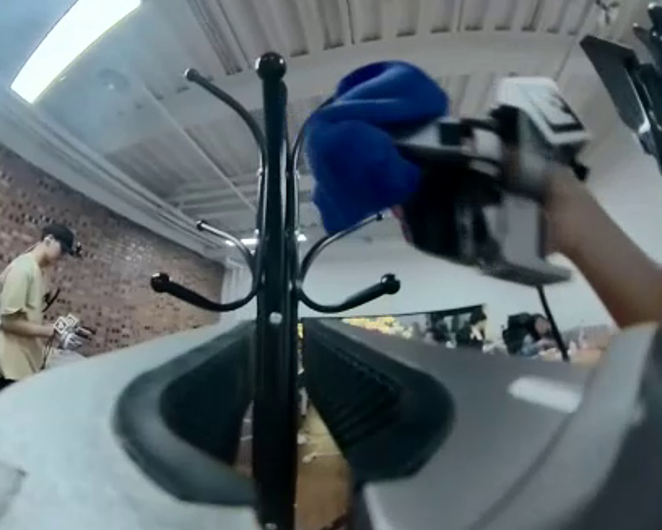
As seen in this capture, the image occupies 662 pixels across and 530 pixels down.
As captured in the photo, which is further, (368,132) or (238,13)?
(238,13)

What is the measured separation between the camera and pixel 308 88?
1.199 m

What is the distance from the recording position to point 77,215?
1.496 meters

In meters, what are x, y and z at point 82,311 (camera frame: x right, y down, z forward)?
(-2.268, 0.615, 1.622)

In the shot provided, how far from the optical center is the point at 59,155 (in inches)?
44.58

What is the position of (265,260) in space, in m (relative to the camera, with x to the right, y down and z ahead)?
(-0.065, -0.003, 0.244)

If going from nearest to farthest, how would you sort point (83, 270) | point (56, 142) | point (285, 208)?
point (285, 208)
point (56, 142)
point (83, 270)

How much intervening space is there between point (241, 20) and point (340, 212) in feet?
5.090

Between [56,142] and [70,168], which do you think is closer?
[56,142]

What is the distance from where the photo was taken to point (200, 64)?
42.29 inches

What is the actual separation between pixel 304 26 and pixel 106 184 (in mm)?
2328

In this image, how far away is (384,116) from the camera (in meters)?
0.137

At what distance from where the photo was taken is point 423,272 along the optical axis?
4142mm

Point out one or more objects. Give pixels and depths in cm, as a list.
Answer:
- pole (270, 278): 24.2 cm

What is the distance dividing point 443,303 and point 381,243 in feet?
4.605

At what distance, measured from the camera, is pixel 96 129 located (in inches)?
52.61

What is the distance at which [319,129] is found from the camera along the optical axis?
0.136m

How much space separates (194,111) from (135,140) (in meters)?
0.646
